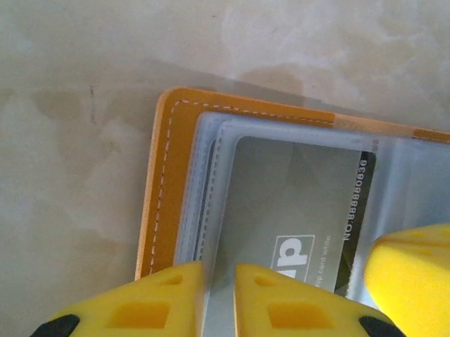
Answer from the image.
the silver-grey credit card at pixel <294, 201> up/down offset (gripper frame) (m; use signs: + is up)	0.012
